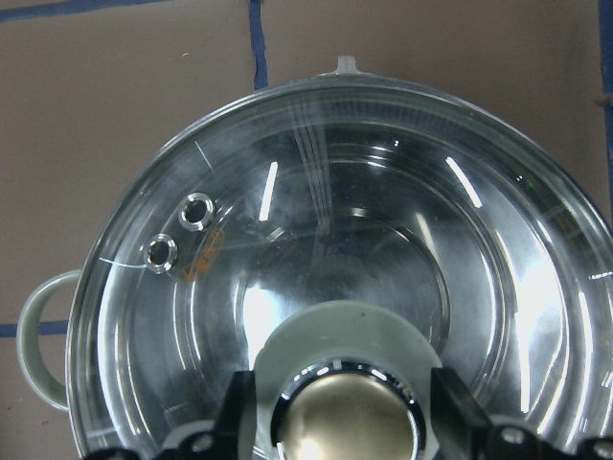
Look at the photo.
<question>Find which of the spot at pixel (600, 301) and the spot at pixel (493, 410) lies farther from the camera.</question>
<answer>The spot at pixel (493, 410)</answer>
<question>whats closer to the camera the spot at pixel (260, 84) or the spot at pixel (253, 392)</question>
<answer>The spot at pixel (253, 392)</answer>
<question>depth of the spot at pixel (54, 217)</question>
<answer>Approximately 34 cm</answer>
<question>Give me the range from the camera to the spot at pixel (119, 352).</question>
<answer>Approximately 21 cm</answer>
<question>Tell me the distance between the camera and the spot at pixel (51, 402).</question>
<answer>Approximately 21 cm</answer>
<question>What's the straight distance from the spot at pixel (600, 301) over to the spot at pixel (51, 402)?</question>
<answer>Approximately 25 cm</answer>
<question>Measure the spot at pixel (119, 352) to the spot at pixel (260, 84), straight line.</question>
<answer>Approximately 21 cm</answer>
